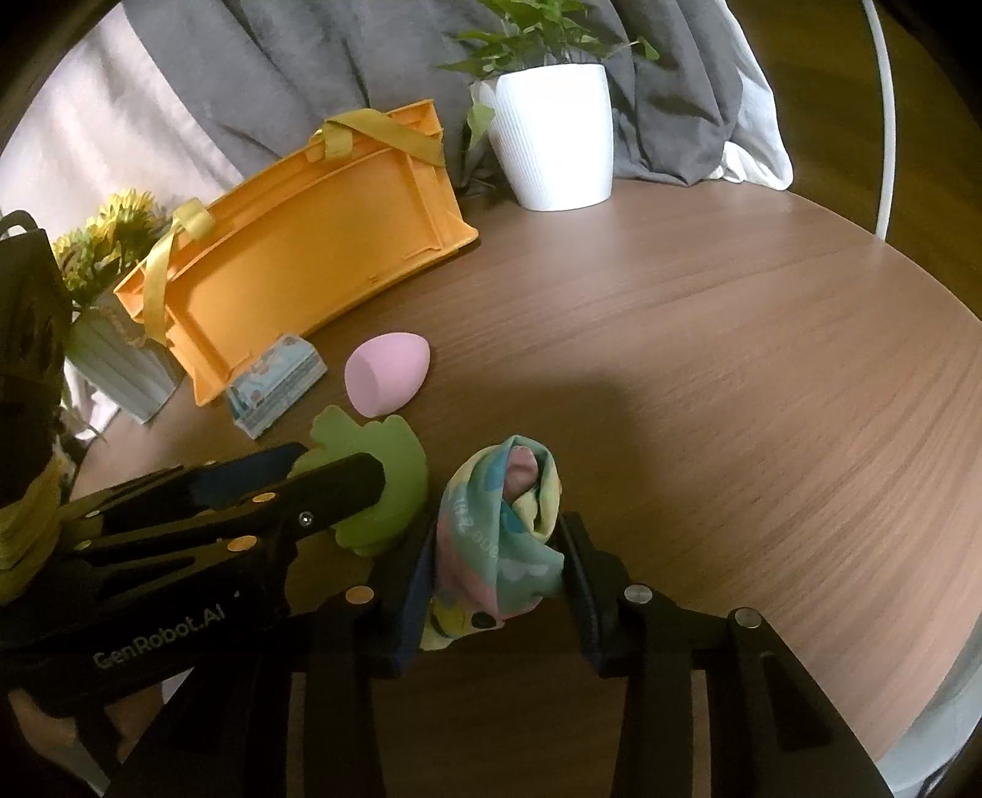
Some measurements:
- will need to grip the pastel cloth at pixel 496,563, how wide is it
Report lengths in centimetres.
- Maybe 3.2 centimeters.
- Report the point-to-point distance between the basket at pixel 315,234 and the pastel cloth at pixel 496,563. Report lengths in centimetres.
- My estimate is 26.6 centimeters.
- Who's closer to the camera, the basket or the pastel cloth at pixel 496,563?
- Should be the pastel cloth.
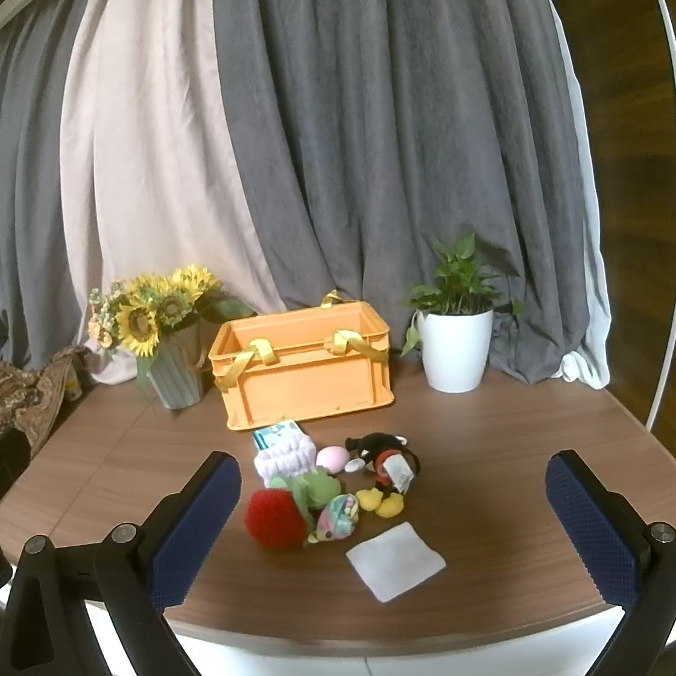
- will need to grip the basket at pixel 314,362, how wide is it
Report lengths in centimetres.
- Maybe 27.6 centimeters.
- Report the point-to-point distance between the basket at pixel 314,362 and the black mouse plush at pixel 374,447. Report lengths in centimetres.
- My estimate is 18.2 centimeters.
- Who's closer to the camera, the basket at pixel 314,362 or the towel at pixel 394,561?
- Should be the towel.
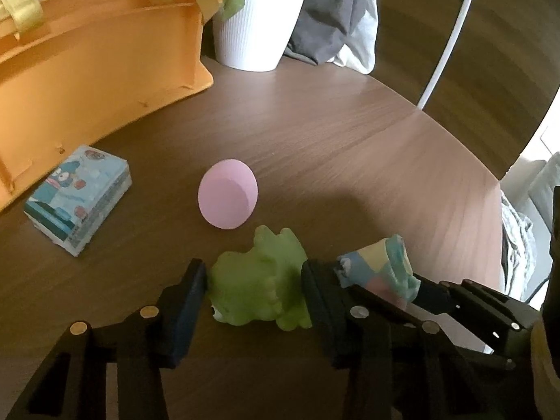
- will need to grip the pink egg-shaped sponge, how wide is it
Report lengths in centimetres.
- Maybe 3.5 centimeters.
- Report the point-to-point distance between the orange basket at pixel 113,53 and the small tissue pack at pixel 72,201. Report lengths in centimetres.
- My estimate is 12.3 centimeters.
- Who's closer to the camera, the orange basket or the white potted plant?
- Should be the orange basket.
